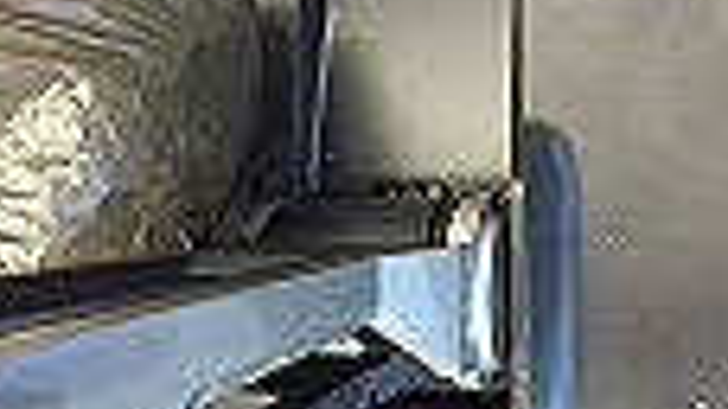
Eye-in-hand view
point (x=322, y=137) distance to camera:
51.0 centimeters
point (x=252, y=309) distance to camera:
19.3 centimeters
point (x=641, y=124) distance to camera:
35.8 centimeters
point (x=482, y=354) distance to camera:
33.0 centimeters
point (x=558, y=73) distance to camera:
38.2 centimeters
point (x=526, y=92) distance to camera:
39.1 centimeters
point (x=680, y=297) camera range:
34.0 centimeters
straight-line distance point (x=482, y=354) to point (x=558, y=73):
19.4 centimeters
